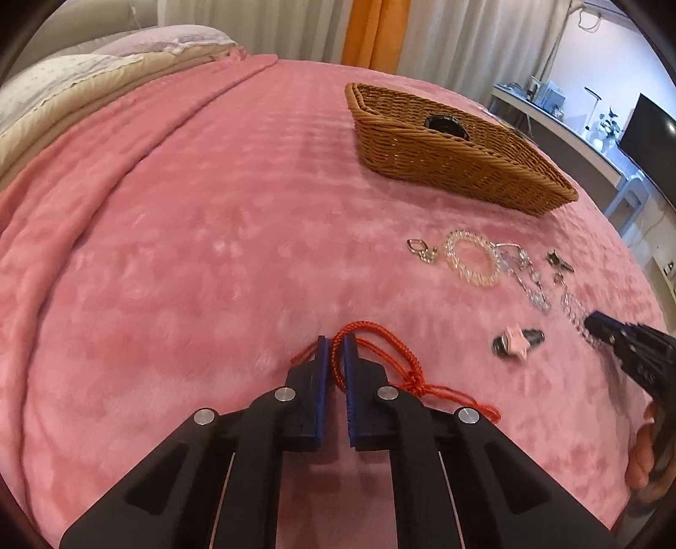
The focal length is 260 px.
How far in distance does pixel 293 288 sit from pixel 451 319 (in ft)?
0.297

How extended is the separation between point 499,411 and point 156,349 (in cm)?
17.5

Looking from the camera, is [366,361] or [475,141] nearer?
[366,361]

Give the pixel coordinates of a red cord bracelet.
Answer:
(417, 383)

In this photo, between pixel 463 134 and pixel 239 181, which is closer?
pixel 239 181

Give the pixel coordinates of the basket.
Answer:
(456, 161)

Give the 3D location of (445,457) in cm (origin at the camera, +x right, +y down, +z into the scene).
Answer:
(3.4, 5.5, 6.2)

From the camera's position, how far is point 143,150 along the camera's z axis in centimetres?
20.1

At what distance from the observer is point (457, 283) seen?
0.157m

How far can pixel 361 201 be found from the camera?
0.638ft

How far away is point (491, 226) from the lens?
0.210 m

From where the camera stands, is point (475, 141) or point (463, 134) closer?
point (463, 134)

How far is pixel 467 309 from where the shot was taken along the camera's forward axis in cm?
14.4

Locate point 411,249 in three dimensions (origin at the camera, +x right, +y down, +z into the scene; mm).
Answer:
(50, -20, 170)

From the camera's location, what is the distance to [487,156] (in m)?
0.176

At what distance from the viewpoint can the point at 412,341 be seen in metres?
0.126

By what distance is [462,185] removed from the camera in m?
0.226

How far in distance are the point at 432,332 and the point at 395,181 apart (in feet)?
0.502

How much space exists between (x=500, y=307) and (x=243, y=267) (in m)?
0.164
